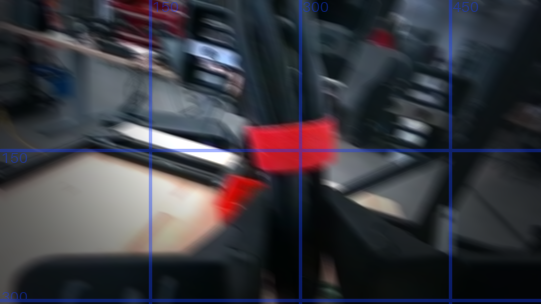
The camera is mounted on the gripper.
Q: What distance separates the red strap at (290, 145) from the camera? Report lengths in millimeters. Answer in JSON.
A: {"value_mm": 80}
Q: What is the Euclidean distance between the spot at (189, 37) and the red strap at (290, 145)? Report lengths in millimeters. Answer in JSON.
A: {"value_mm": 143}
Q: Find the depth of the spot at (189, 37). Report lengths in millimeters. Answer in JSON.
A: {"value_mm": 185}
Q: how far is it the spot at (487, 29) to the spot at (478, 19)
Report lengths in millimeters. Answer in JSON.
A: {"value_mm": 166}
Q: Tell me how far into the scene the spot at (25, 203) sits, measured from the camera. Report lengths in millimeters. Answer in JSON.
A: {"value_mm": 422}
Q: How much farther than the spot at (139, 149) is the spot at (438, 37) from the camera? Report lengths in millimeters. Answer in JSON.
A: {"value_mm": 2972}
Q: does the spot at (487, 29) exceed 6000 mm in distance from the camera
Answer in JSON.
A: {"value": false}
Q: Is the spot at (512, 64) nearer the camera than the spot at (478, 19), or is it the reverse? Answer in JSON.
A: {"value": "spot at (512, 64)"}
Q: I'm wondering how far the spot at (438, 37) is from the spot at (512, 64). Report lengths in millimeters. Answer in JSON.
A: {"value_mm": 3968}
